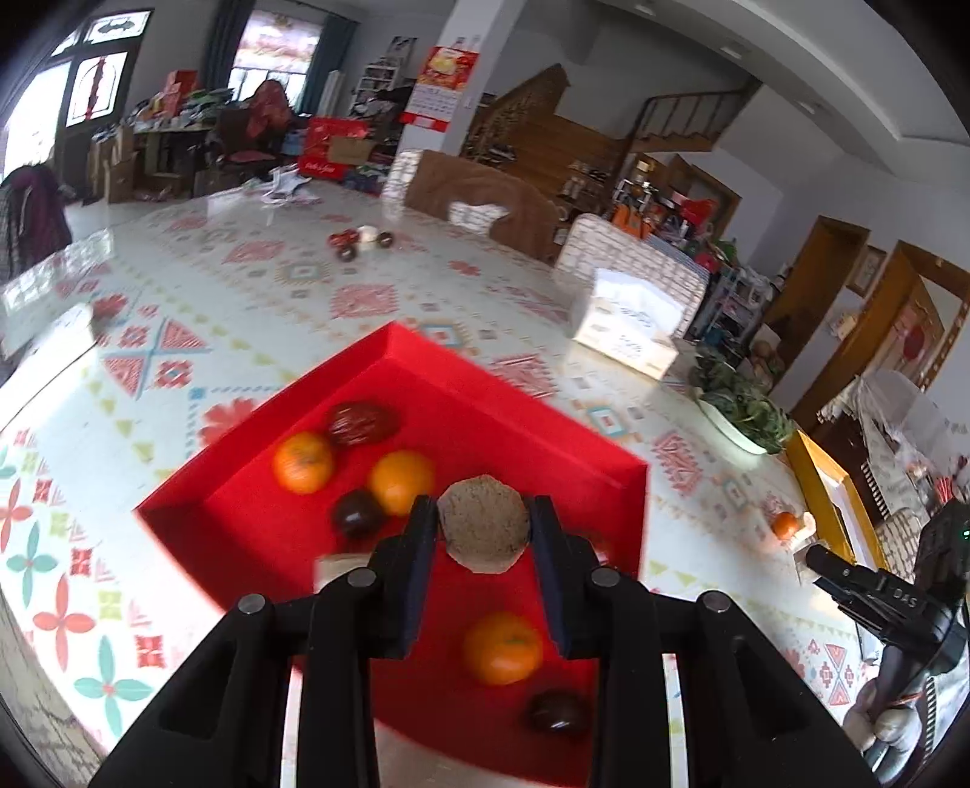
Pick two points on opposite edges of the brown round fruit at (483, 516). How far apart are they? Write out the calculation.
Real size ≈ 3.3 cm
Edge pixels: (474, 477), (497, 574)
Size in pixels = √((497 - 474)² + (574 - 477)²) = 100 px
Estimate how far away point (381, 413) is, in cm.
22.8
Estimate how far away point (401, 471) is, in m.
0.186
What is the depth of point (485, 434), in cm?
27.6
